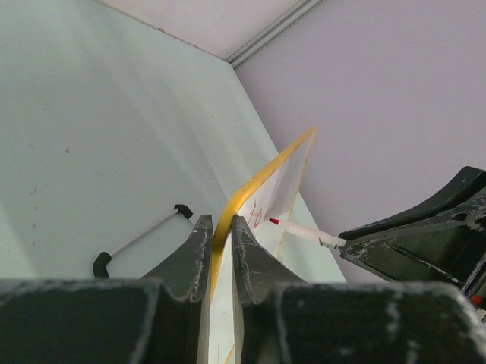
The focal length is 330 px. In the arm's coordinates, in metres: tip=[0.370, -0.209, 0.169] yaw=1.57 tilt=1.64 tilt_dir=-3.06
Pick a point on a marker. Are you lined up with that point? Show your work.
Marker: pixel (329, 242)
Spot straight below the gripper: (43, 325)
Error right in the picture ≈ 0.110 m
Error up in the picture ≈ 0.046 m
Picture right, in the arm's axes = (cos(yaw), sin(yaw)) = (cos(1.57), sin(1.57)) = (0.001, 1.000)
Picture up, in the arm's axes = (-sin(yaw), cos(yaw)) = (-1.000, 0.001)
Move = error right × picture right + error up × picture up = 0.110 × (0.001, 1.000) + 0.046 × (-1.000, 0.001) = (-0.046, 0.110) m
Target = tip + move = (0.370, -0.209) + (-0.046, 0.110) = (0.324, -0.099) m
Length of the move = √((-0.046)² + 0.110²) = 0.119 m
Lined up (within 0.02 m)? 0.119 ≥ 0.02, so no
